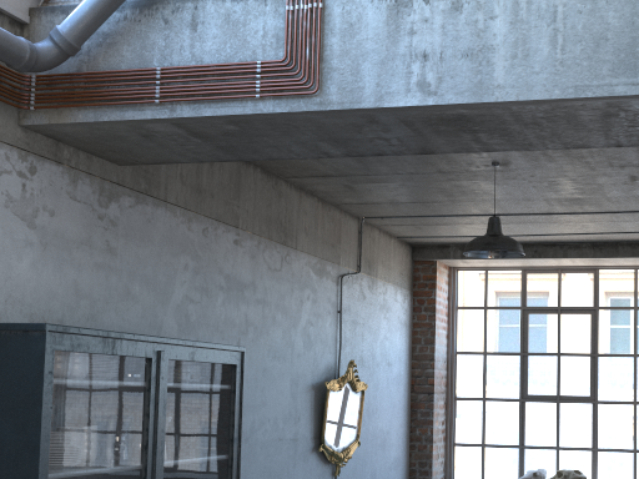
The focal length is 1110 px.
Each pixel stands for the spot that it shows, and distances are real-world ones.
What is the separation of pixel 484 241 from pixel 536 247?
16.2 feet

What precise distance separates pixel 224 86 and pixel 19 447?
2078mm

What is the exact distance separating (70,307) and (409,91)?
8.35 feet

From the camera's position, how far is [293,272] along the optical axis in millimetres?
10149

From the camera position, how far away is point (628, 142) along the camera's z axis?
6.09 m

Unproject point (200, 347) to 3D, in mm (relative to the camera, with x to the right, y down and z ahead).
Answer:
(-743, 678, 6983)

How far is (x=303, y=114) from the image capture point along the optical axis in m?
5.77

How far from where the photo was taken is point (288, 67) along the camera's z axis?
18.8ft

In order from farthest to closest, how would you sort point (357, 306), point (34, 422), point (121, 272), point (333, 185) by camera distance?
point (357, 306) → point (333, 185) → point (121, 272) → point (34, 422)

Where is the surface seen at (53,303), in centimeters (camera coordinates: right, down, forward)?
(-154, 38, 656)

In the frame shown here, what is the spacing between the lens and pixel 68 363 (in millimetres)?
5663

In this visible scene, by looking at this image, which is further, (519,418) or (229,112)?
(519,418)

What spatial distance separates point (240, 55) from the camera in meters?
5.88

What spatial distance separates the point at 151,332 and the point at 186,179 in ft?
3.99

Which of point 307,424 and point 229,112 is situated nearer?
point 229,112

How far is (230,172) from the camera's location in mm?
8902

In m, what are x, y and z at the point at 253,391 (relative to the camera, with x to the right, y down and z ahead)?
(-0.54, 1.27, 9.25)

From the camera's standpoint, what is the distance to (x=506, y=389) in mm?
14224

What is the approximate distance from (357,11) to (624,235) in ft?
25.4

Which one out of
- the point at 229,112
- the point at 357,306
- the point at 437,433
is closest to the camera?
the point at 229,112

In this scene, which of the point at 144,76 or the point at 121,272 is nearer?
the point at 144,76

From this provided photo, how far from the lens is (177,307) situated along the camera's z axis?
26.3 feet

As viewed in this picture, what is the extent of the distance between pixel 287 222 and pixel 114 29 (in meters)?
4.08
